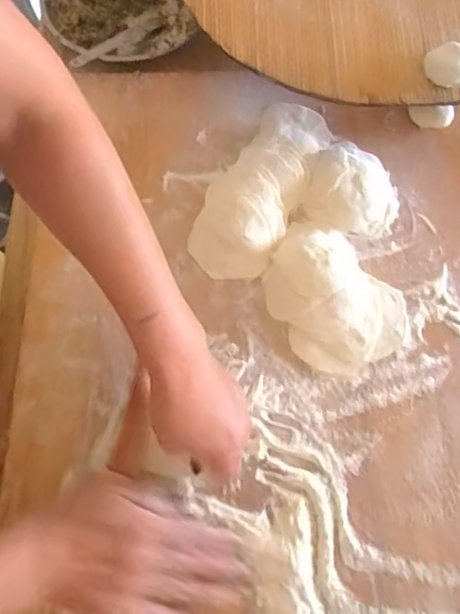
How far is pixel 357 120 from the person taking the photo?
619 mm

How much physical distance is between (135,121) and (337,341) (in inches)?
13.37

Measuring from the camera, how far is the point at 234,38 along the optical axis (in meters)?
0.533

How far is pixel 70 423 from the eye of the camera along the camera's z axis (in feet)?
1.902

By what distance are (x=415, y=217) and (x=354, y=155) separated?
9.7 cm

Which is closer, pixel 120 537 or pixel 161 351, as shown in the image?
pixel 161 351

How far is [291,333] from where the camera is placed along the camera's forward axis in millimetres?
581

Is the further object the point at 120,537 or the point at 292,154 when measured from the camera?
the point at 292,154

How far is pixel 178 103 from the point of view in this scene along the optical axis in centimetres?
64.3

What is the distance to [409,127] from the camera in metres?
0.616

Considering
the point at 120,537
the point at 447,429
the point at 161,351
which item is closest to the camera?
the point at 161,351

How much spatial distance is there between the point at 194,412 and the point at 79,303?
204 millimetres

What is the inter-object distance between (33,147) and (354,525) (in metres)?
0.426

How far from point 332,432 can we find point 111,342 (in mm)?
230

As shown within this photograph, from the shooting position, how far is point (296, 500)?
0.564m

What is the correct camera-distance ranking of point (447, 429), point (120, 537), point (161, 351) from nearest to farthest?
point (161, 351) → point (120, 537) → point (447, 429)

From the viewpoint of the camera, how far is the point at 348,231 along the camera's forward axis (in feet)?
1.988

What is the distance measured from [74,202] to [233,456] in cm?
24.2

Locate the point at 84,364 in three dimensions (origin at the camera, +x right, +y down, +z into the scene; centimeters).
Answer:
(-14.1, 4.5, 59.0)

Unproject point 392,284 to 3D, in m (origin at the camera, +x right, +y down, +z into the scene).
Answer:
(0.173, -0.029, 0.595)

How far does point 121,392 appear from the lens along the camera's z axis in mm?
582

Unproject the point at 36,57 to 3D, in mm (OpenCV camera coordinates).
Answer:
(-119, -152, 317)

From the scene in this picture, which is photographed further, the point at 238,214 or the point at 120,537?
the point at 238,214
